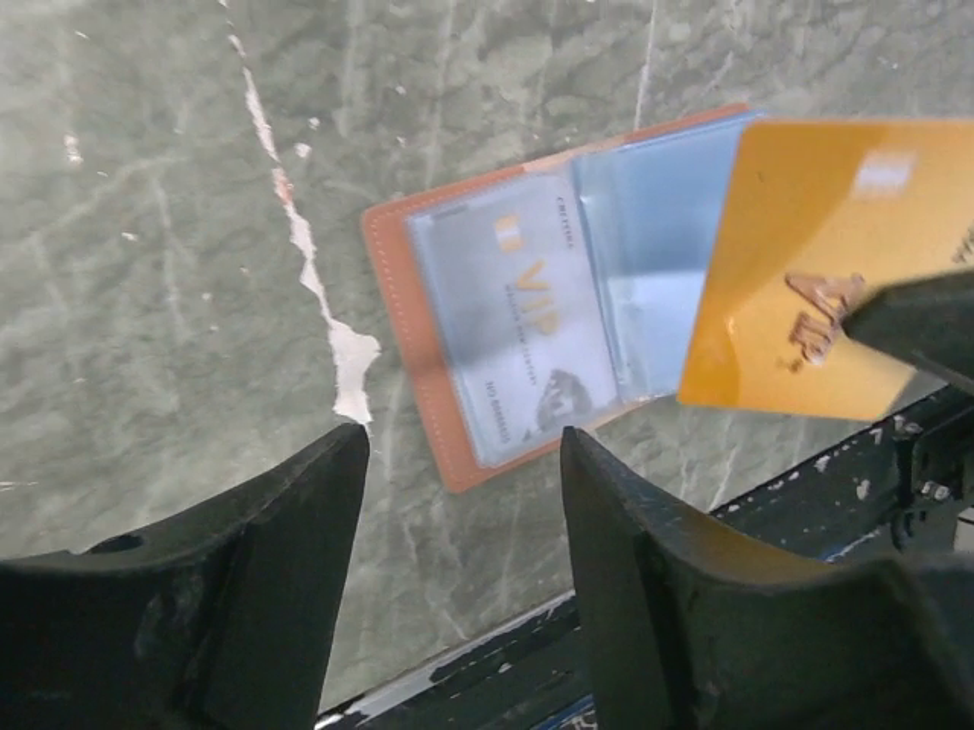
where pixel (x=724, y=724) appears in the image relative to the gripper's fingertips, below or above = below
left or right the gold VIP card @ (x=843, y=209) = right
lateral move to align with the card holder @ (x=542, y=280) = right 18 mm
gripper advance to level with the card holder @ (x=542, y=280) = 77 mm
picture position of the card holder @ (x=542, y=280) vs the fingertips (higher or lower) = higher
